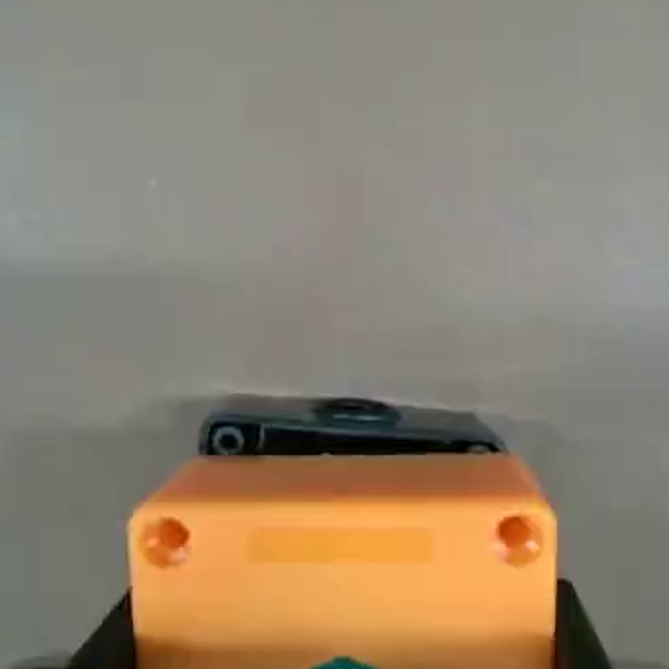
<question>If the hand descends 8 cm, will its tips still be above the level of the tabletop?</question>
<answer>no</answer>
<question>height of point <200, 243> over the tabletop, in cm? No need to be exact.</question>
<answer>0 cm</answer>
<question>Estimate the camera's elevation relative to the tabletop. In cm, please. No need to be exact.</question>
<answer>19 cm</answer>
